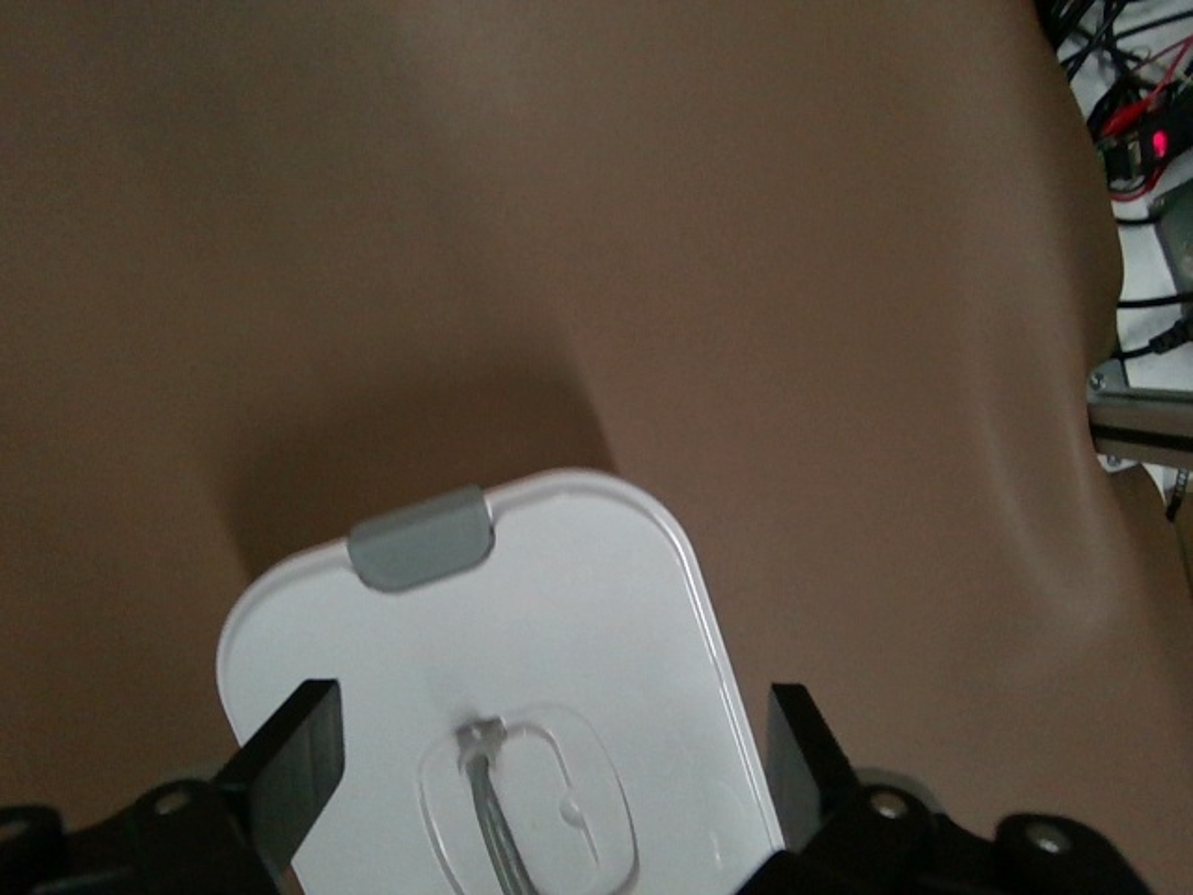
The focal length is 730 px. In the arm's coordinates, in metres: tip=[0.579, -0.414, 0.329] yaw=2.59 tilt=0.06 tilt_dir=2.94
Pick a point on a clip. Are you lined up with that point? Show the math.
Clip: at (420, 537)
Going straight down, the gripper lands at: (559, 555)
Error right in the image: about -0.065 m
Error up in the image: about 0.013 m
Image right, in the arm's axes = (cos(yaw), sin(yaw)) = (cos(2.59), sin(2.59)) = (-0.852, 0.524)
Image up, in the arm's axes = (-sin(yaw), cos(yaw)) = (-0.524, -0.852)
Move = error right * image right + error up * image up = -0.065 * (-0.852, 0.524) + 0.013 * (-0.524, -0.852) = (0.049, -0.045) m
Goal = tip + move = (0.579, -0.414) + (0.049, -0.045) = (0.628, -0.459) m
Distance to move = sqrt(0.049^2 + (-0.045)^2) = 0.067 m
Lined up (within 0.02 m)? 0.067 >= 0.02, so no
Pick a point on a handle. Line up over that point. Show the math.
Handle: at (491, 804)
Going straight down, the gripper lands at: (559, 555)
Error right in the image: about -0.039 m
Error up in the image: about -0.133 m
Image right, in the arm's axes = (cos(yaw), sin(yaw)) = (cos(2.59), sin(2.59)) = (-0.852, 0.524)
Image up, in the arm's axes = (-sin(yaw), cos(yaw)) = (-0.524, -0.852)
Move = error right * image right + error up * image up = -0.039 * (-0.852, 0.524) + (-0.133) * (-0.524, -0.852) = (0.103, 0.093) m
Goal = tip + move = (0.579, -0.414) + (0.103, 0.093) = (0.682, -0.321) m
Distance to move = sqrt(0.103^2 + 0.093^2) = 0.139 m
Already lined up (within 0.02 m)? 0.139 >= 0.02, so no
